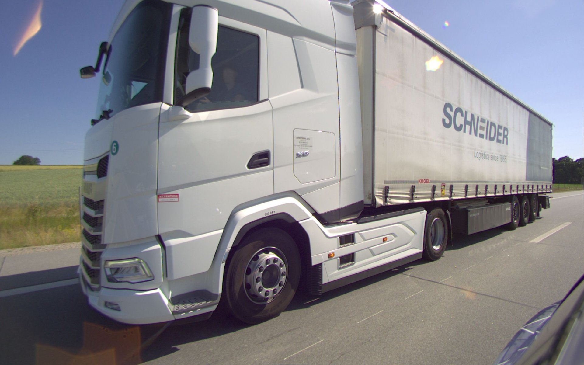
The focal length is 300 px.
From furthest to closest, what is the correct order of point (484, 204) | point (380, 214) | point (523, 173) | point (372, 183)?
point (523, 173) > point (484, 204) > point (380, 214) > point (372, 183)

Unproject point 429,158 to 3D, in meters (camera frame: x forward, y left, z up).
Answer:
(5.40, -2.52, 0.35)

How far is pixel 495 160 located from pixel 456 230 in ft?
7.48

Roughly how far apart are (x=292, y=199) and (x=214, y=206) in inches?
37.7

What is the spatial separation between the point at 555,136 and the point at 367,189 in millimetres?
13738

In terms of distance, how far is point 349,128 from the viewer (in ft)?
13.2

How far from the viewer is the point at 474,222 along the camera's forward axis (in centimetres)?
708

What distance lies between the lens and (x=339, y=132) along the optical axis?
3.93 m

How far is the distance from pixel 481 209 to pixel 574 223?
6.58 m

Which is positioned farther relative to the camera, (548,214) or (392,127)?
(548,214)

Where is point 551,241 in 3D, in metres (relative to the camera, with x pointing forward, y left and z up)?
(7.32, -6.39, -1.47)

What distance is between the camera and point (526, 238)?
7.88m

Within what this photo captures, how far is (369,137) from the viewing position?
4.34 meters

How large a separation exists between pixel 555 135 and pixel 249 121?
51.3 feet

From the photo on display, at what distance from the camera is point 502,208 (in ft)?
30.9

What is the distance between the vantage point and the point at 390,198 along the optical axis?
4.54 m

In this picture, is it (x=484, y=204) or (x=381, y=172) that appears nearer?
(x=381, y=172)

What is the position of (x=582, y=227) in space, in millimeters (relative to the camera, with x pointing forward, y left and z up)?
(9674, -9442, -1497)

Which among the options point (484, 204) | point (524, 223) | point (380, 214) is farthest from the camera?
point (524, 223)

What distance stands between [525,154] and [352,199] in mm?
8931

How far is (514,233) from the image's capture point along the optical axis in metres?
8.59

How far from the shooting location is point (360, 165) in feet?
13.8

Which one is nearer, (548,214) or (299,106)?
(299,106)
